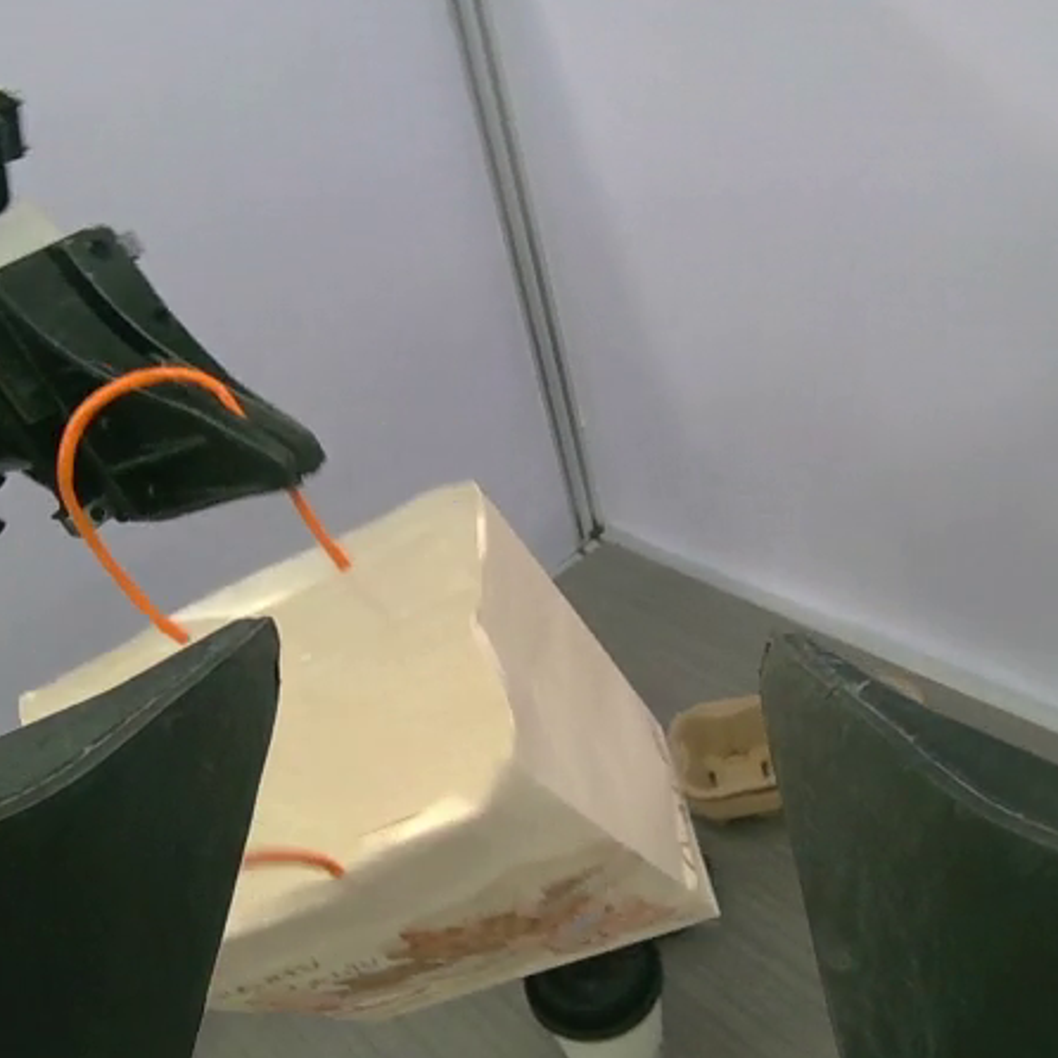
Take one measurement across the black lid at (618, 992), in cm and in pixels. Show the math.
Real size ≈ 8.1 cm
Edge pixels: (537, 1017), (662, 979)
Size in the image = √((662 − 537)² + (1017 − 979)²) = 131 px
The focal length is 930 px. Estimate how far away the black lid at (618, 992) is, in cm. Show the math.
Depth = focal length × real size / size in the image = 930 × 8.1 / 131 = 57.5 cm
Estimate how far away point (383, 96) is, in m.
0.873
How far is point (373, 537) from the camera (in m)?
0.337
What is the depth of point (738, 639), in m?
0.962
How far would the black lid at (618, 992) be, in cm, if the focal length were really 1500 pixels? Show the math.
Depth = focal length × real size / size in the image = 1500 × 8.1 / 131 = 92.7 cm
